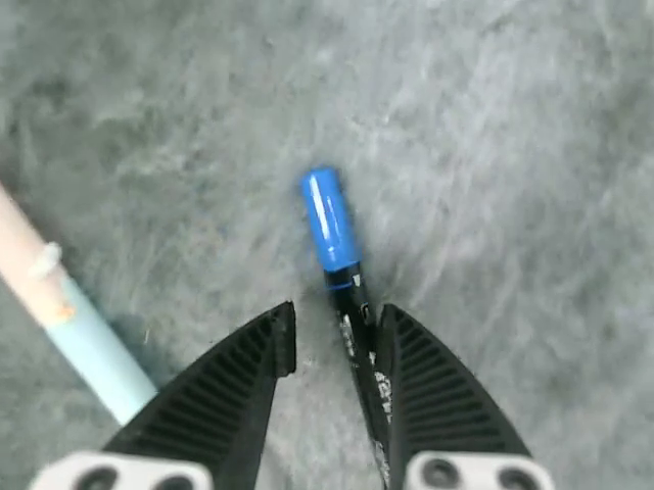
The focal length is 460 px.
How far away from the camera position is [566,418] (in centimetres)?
13.9

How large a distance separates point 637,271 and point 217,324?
0.391 ft

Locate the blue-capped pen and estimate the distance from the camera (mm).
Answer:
(333, 225), 117 mm

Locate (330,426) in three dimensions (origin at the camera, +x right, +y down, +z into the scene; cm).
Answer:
(-0.2, 5.4, 13.7)

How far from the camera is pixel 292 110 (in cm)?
11.7

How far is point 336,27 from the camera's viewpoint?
114 millimetres

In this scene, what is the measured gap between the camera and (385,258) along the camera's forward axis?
0.412 ft

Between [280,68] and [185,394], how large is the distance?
3.11 inches

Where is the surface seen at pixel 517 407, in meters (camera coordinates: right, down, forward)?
(0.054, 0.048, 0.137)

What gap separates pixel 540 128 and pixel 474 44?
0.028 m

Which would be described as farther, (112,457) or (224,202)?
(224,202)

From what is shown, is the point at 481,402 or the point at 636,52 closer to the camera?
the point at 481,402

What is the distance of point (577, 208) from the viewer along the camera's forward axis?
12.6 centimetres

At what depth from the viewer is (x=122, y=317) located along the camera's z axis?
126mm

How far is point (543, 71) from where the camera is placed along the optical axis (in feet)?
0.390

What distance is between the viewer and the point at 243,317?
128 mm

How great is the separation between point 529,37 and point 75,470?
13.3 centimetres

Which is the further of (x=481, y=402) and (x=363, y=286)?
(x=363, y=286)
